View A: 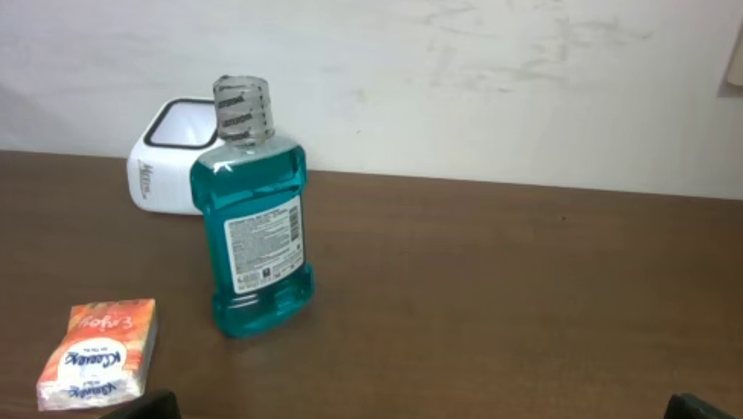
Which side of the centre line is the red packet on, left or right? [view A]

Left.

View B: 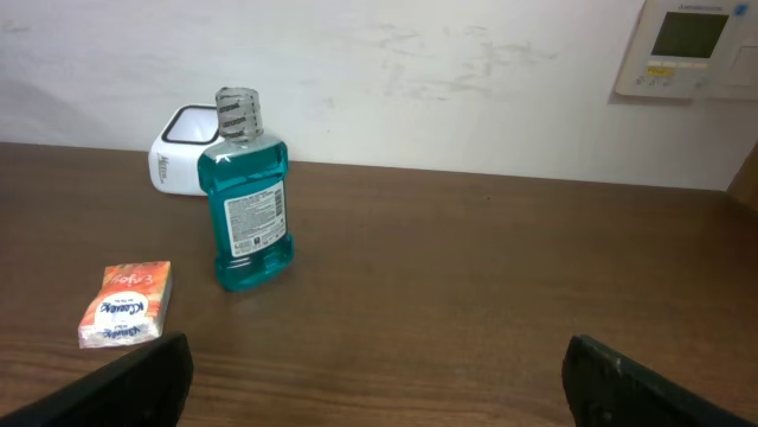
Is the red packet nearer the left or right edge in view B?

Left.

